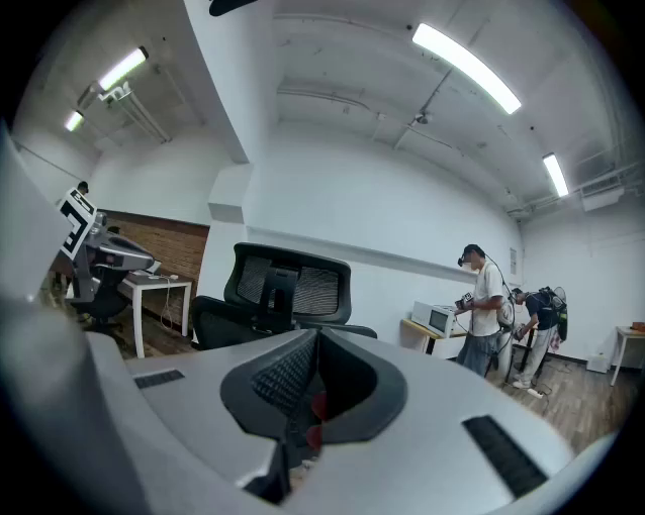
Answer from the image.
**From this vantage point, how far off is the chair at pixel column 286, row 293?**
0.31 m, roughly.

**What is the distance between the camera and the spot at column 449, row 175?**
The spot at column 449, row 175 sits about 1.97 m away.

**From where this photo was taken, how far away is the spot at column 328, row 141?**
Somewhere near 1.76 m.

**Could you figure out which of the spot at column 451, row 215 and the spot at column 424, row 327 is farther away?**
My answer is the spot at column 451, row 215.

